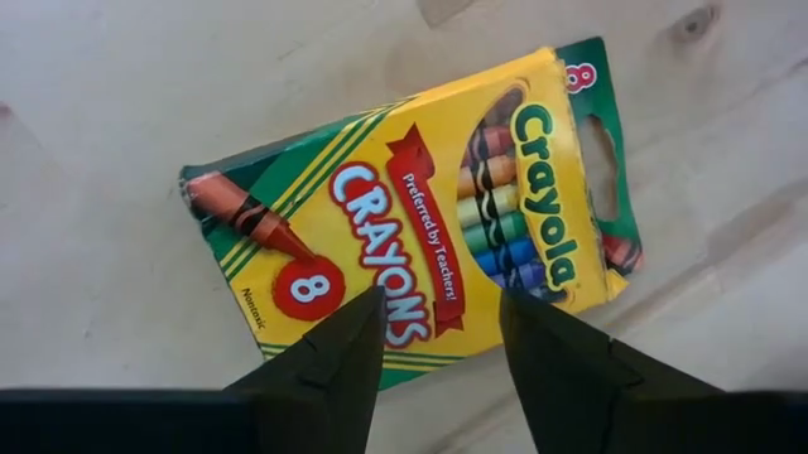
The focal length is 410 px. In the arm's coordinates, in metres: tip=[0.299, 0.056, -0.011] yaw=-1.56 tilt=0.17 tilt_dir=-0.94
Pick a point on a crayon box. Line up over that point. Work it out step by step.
Crayon box: at (417, 216)
Going straight down, the gripper lands at: (445, 301)
Offset right in the image ~ -0.008 m
Offset up in the image ~ 0.023 m
Image right, in the arm's axes = (cos(yaw), sin(yaw)) = (cos(-1.56), sin(-1.56)) = (0.011, -1.000)
Image up, in the arm's axes = (-sin(yaw), cos(yaw)) = (1.000, 0.011)
Move = offset right * image right + offset up * image up = -0.008 * (0.011, -1.000) + 0.023 * (1.000, 0.011) = (0.023, 0.008) m
New position = tip + move = (0.299, 0.056) + (0.023, 0.008) = (0.322, 0.064) m
Length of the move = sqrt(0.023**2 + 0.008**2) = 0.024 m
Lined up before moving (within 0.02 m)? 0.024 >= 0.02, so no
